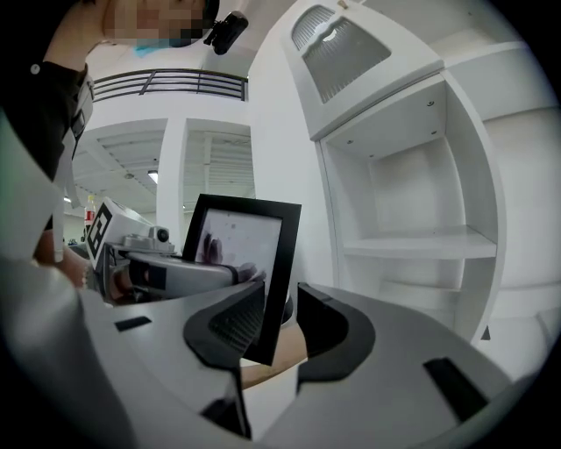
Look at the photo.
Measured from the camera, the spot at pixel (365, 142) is 254 mm away.
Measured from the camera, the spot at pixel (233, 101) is 1318 mm away.
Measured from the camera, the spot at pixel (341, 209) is 260 mm away.
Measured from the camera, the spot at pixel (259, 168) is 1277 mm away.
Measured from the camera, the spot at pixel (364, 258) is 298 mm away.
